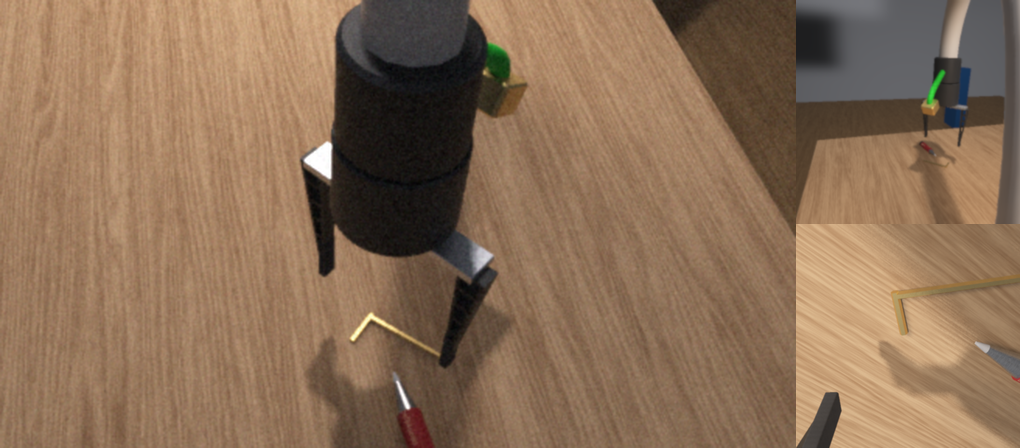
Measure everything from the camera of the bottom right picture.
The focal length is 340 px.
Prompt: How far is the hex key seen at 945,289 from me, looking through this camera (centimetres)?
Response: 18.7 cm.

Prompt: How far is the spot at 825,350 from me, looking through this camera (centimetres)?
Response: 21.8 cm.

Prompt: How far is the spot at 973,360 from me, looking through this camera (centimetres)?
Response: 21.4 cm.

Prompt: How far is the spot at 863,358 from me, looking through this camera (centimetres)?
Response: 21.9 cm.

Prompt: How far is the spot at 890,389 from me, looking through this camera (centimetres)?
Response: 23.0 cm.

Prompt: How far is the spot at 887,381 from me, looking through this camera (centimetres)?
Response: 22.6 cm.

